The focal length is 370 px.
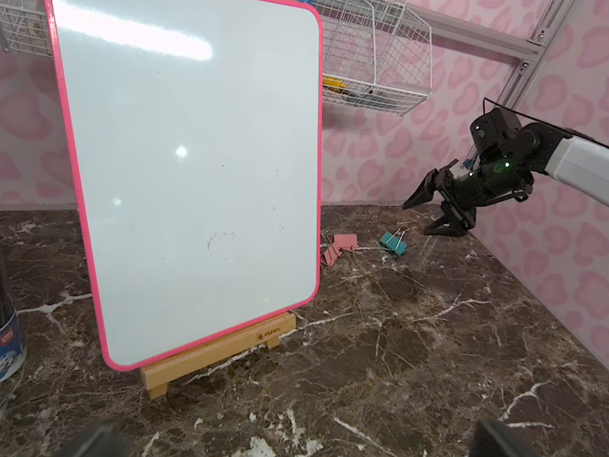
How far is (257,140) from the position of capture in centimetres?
41.6

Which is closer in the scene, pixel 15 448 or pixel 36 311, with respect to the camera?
pixel 15 448

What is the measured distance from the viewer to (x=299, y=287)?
0.496 metres

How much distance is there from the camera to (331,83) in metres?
0.529

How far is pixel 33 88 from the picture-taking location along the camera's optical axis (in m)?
0.519

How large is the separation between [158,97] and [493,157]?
0.503m

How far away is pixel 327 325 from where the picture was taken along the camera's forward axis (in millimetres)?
559

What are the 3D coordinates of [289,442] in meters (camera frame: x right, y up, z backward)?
(-0.017, -0.226, -0.418)

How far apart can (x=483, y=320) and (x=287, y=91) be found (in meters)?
0.507

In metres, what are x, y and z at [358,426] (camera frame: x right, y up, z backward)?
(0.066, -0.226, -0.454)

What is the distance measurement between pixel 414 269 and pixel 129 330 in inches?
20.54

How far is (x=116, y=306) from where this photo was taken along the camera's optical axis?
1.168 feet

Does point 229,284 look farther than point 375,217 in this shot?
No

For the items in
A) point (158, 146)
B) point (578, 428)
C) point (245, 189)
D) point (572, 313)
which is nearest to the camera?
point (158, 146)

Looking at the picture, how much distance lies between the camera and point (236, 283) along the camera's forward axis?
0.435m

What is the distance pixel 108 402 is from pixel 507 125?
63.8cm

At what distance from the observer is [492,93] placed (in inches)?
33.53

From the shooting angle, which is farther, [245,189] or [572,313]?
[572,313]

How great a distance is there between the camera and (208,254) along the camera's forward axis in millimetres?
405

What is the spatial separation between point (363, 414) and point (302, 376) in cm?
8.8

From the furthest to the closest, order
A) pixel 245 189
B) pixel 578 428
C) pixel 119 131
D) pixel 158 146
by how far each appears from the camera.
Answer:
pixel 578 428 → pixel 245 189 → pixel 158 146 → pixel 119 131

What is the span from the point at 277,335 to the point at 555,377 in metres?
0.470

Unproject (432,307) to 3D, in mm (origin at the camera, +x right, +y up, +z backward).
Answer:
(223, -130, -653)
